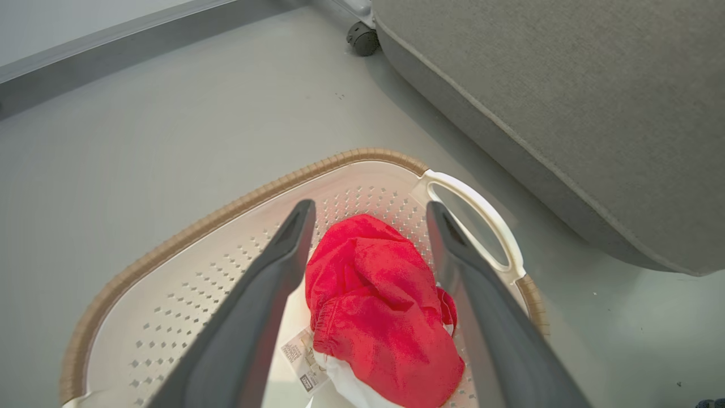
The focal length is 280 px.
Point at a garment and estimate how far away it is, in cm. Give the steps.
Location: (374, 295)
Edge pixels: (351, 367), (424, 262)
Size in the image = √((424 - 351)² + (367 - 262)²) = 128 px
True size ≈ 11.7 cm
Distance = focal length × true size / size in the image = 280 × 11.7 / 128 = 25.6 cm
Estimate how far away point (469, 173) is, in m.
0.446
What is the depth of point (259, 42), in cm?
52.5
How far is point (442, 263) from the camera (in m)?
0.091
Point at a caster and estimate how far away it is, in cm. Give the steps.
Location: (362, 38)
Edge pixels: (354, 24), (371, 54)
Size in the image = √((371 - 354)² + (54 - 24)²) = 34 px
True size ≈ 6.2 cm
Distance = focal length × true size / size in the image = 280 × 6.2 / 34 = 51.1 cm
